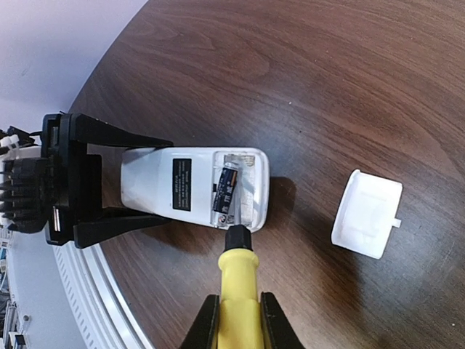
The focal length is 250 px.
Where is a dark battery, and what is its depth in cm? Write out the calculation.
Pixel: (228, 178)
Opposite edges: (218, 212), (233, 163)
Apparent size = sqrt((233 - 218)^2 + (212 - 163)^2) = 51 px
True size ≈ 3.3 cm
Depth = focal length * true size / apparent size = 250 * 3.3 / 51 = 16.2 cm
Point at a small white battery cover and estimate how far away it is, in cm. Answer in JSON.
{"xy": [365, 218], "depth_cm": 13.6}
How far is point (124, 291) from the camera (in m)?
0.223
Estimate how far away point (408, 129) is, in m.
0.137
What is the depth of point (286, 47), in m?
0.206
